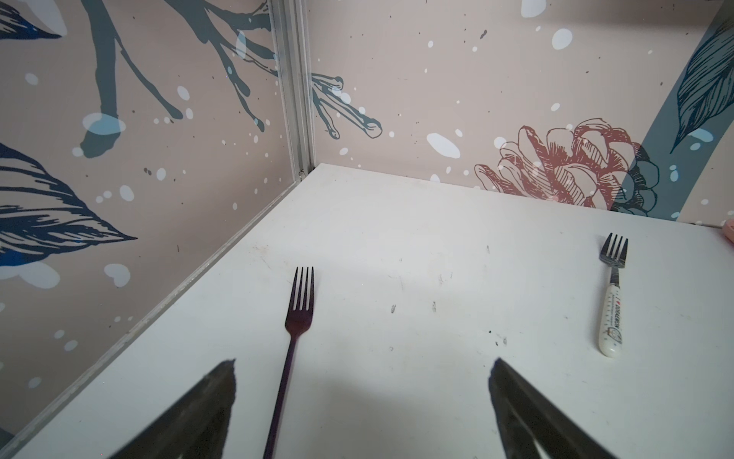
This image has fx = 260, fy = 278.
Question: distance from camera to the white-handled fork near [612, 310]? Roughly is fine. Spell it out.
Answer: twenty-four centimetres

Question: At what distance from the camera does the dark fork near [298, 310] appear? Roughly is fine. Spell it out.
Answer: twenty-five centimetres

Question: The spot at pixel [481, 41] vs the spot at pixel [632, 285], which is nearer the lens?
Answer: the spot at pixel [632, 285]

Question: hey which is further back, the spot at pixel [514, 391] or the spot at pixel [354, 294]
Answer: the spot at pixel [354, 294]

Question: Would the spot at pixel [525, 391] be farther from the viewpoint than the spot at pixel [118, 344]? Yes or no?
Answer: no

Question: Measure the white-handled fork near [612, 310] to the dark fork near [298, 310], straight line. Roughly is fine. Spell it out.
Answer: thirty centimetres

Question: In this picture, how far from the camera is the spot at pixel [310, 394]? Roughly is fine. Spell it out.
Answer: nineteen centimetres

